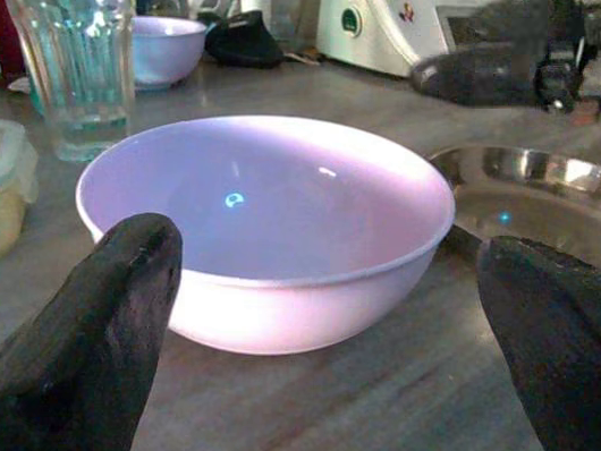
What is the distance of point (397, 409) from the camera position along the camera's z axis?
16.0 centimetres

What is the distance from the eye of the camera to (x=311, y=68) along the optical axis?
0.601 metres

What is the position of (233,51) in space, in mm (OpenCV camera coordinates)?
(-87, -225, 594)

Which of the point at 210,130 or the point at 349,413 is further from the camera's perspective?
the point at 210,130

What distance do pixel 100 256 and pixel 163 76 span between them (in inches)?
17.19

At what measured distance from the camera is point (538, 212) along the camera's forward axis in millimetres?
281

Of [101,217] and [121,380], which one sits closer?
[121,380]

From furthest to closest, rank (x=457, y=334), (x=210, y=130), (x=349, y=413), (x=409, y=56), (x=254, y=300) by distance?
1. (x=409, y=56)
2. (x=210, y=130)
3. (x=457, y=334)
4. (x=349, y=413)
5. (x=254, y=300)

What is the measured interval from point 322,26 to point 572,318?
2.210ft

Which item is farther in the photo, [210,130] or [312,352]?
[210,130]

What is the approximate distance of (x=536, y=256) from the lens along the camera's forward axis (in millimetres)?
83

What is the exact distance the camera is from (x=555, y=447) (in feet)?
0.251

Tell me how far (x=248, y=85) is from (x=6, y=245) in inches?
13.86

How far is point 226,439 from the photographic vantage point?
0.482ft

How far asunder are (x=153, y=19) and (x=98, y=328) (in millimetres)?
554

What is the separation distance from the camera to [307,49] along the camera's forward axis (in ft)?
2.293

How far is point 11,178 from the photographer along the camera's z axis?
212 mm

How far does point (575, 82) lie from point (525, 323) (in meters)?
0.168

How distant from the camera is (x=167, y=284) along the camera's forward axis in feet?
0.303

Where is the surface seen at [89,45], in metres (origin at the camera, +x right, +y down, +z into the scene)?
(-0.129, -0.110, 0.279)

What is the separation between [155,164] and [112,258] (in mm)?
148

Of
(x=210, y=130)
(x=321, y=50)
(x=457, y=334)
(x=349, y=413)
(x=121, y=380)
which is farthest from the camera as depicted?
(x=321, y=50)

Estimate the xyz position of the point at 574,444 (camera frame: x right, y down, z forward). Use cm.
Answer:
(4.2, 3.4, 7.1)
